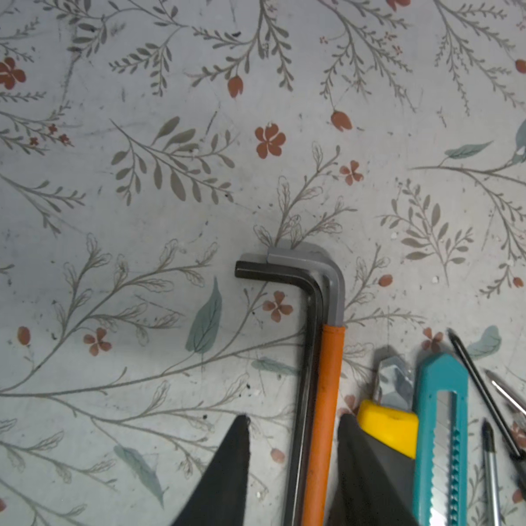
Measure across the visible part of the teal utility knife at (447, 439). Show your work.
Real span ≈ 2.5 cm
Endpoints: (417, 439), (466, 440)
Span in the image = √((466 - 417)² + (440 - 439)²) = 49 px
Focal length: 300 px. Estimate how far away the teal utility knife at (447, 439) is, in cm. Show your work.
Depth = focal length · real span / span in the image = 300 · 2.5 / 49 = 15.3 cm
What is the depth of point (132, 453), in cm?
14.1
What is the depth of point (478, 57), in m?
0.165
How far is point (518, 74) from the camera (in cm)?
16.7
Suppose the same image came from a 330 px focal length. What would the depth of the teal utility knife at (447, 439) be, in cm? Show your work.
Depth = focal length · real span / span in the image = 330 · 2.5 / 49 = 16.8 cm
